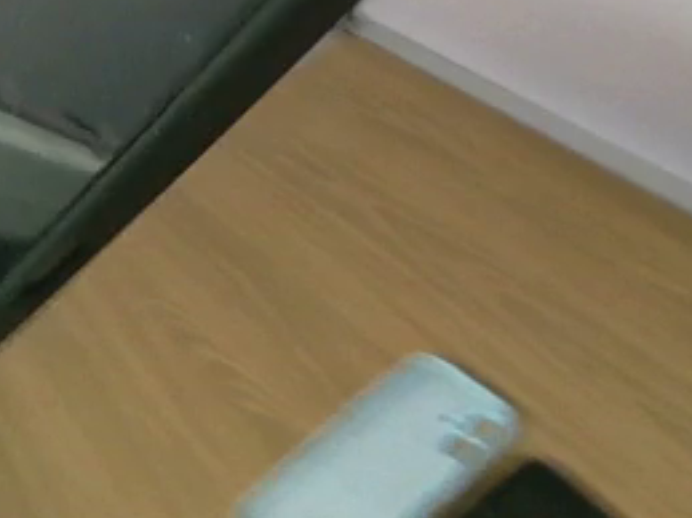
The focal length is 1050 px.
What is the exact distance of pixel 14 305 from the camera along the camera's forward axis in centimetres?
17.7

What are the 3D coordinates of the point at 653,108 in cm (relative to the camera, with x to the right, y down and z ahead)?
(20.8, -10.2, 70.4)

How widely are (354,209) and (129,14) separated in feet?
2.055

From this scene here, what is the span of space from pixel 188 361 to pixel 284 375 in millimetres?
74

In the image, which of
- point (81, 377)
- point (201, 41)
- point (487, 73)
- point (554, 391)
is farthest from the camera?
point (487, 73)

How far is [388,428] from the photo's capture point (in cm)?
62.2

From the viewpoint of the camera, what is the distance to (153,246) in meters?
0.803

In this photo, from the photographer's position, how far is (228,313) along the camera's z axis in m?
0.728

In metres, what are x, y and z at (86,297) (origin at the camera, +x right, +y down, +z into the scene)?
(-0.192, 0.028, 0.781)

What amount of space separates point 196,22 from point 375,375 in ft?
1.747

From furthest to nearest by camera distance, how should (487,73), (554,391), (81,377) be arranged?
(487,73) > (81,377) > (554,391)

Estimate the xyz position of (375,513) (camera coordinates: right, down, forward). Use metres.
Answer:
(0.015, 0.135, 0.584)

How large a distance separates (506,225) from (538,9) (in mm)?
160

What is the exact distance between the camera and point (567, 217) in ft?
2.311

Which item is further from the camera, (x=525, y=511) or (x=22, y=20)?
(x=525, y=511)

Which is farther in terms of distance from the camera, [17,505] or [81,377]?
[81,377]

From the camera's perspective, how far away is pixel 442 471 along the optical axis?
592mm

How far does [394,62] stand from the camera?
89.4cm

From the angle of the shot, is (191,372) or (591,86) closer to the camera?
(191,372)

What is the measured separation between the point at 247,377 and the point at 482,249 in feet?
0.576

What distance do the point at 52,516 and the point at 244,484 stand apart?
0.398ft

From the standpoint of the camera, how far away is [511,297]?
26.34 inches

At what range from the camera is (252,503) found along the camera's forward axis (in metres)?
0.612
